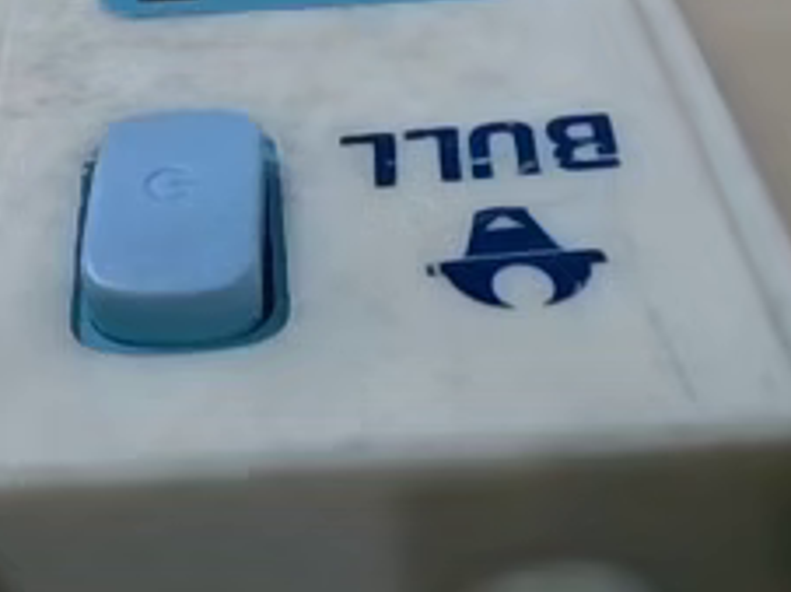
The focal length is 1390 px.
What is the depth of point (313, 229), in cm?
8.4
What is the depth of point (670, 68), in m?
0.096
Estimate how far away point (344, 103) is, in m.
0.094
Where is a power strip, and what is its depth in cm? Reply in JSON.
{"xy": [362, 334], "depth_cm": 7.7}
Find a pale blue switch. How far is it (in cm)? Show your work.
Location: (173, 250)
Endpoints: (82, 229), (267, 229)
Span in pixels = 267 − 82 = 185 px
Physical span ≈ 1.1 cm
Distance = focal length × physical span ÷ span in pixels = 1390 × 1.1 ÷ 185 = 8.3 cm
